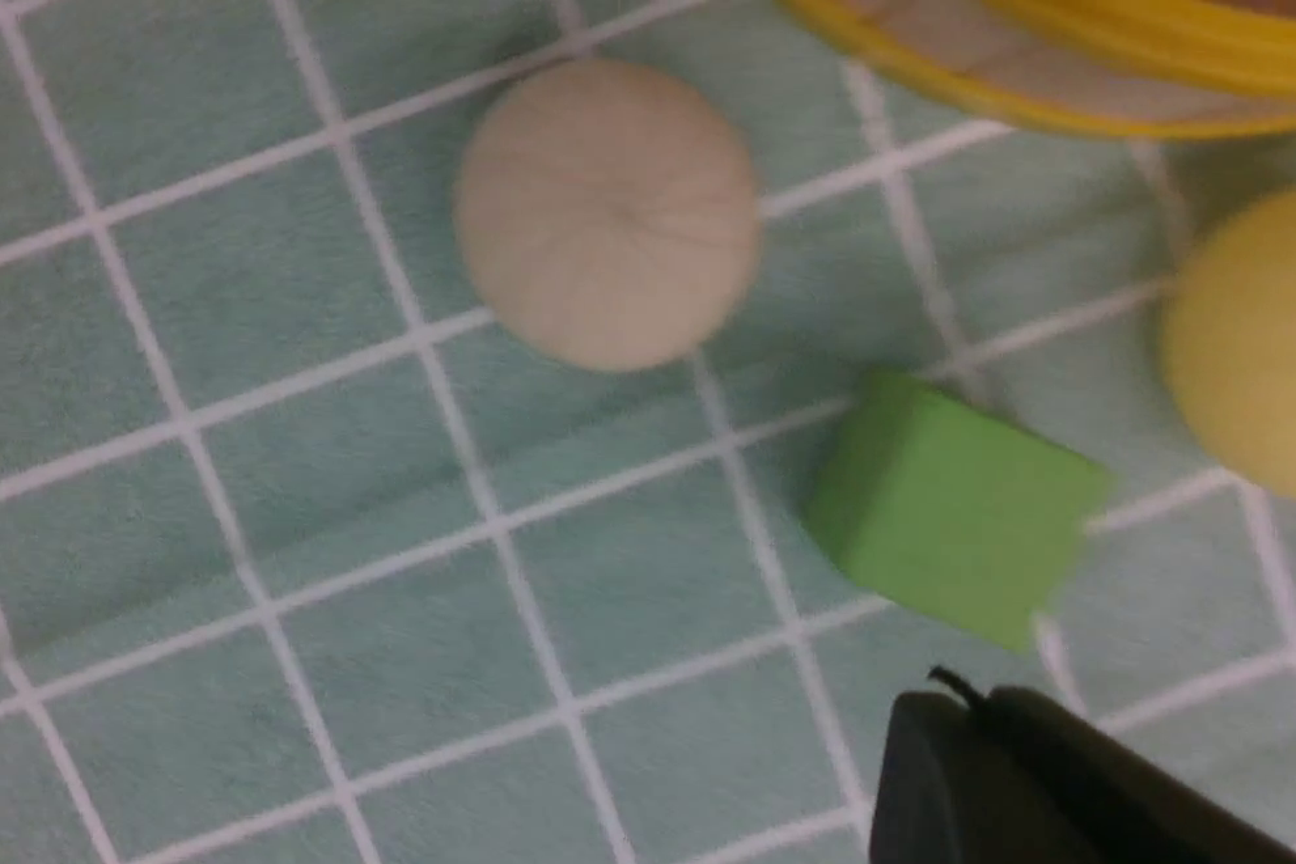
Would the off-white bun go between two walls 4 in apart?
Yes.
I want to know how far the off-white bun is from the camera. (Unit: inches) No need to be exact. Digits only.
8
